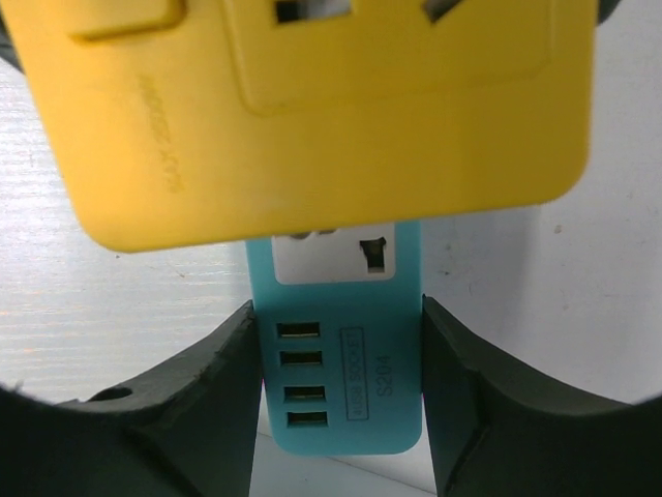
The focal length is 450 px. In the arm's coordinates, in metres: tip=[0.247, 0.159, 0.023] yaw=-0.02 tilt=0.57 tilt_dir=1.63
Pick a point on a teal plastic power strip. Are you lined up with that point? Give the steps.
Teal plastic power strip: at (338, 328)
Spot straight below the gripper: (343, 305)
Error right in the picture ~ 0.001 m
Error up in the picture ~ 0.004 m
Picture right, in the arm's axes = (cos(yaw), sin(yaw)) = (cos(-0.02), sin(-0.02)) = (1.000, -0.020)
Picture up, in the arm's axes = (-sin(yaw), cos(yaw)) = (0.020, 1.000)
Move = error right * picture right + error up * picture up = 0.001 * (1.000, -0.020) + 0.004 * (0.020, 1.000) = (0.001, 0.004) m
New position = tip + move = (0.247, 0.159) + (0.001, 0.004) = (0.248, 0.163) m
Length of the move = sqrt(0.001**2 + 0.004**2) = 0.004 m
Lined up (within 0.02 m)? 0.004 < 0.02, so yes
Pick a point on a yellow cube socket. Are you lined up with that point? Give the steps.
Yellow cube socket: at (250, 118)
Spot straight below the gripper: (343, 305)
Error right in the picture ~ -0.006 m
Error up in the picture ~ 0.062 m
Picture right, in the arm's axes = (cos(yaw), sin(yaw)) = (cos(-0.02), sin(-0.02)) = (1.000, -0.020)
Picture up, in the arm's axes = (-sin(yaw), cos(yaw)) = (0.020, 1.000)
Move = error right * picture right + error up * picture up = -0.006 * (1.000, -0.020) + 0.062 * (0.020, 1.000) = (-0.005, 0.062) m
New position = tip + move = (0.247, 0.159) + (-0.005, 0.062) = (0.242, 0.221) m
Length of the move = sqrt((-0.005)**2 + 0.062**2) = 0.062 m
Lined up (within 0.02 m)? 0.062 >= 0.02, so no
